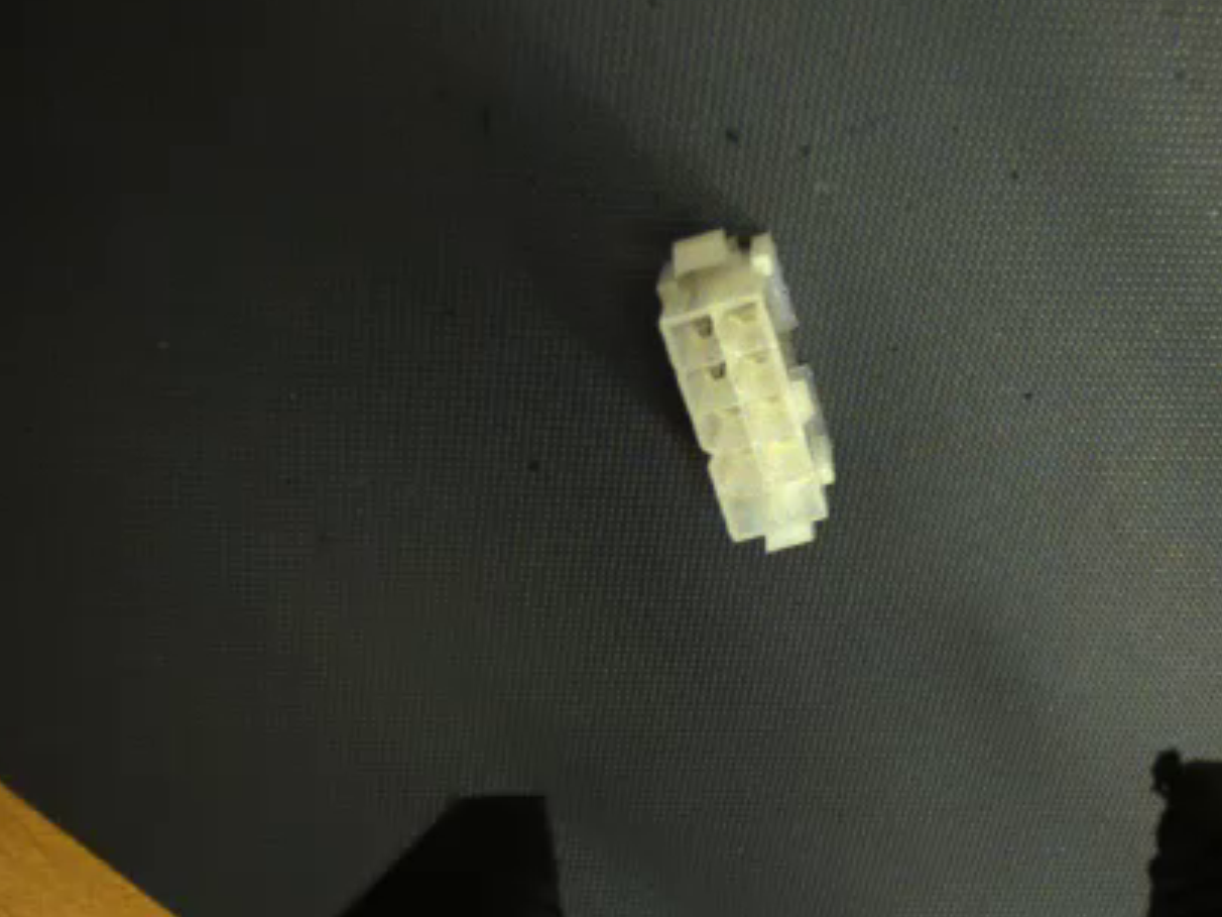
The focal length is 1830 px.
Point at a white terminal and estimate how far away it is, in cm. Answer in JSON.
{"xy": [721, 289], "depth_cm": 14.8}
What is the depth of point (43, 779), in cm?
18.0
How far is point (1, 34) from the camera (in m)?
0.148
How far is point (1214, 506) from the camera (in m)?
0.174
